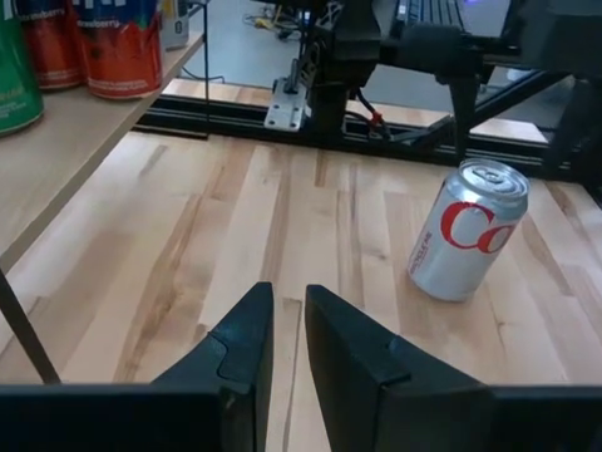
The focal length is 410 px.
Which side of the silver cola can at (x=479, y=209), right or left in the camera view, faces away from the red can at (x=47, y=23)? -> Right.
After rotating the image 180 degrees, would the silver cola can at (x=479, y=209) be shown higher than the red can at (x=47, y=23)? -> Yes.
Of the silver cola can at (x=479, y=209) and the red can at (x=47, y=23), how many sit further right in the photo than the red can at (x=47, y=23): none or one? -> One.
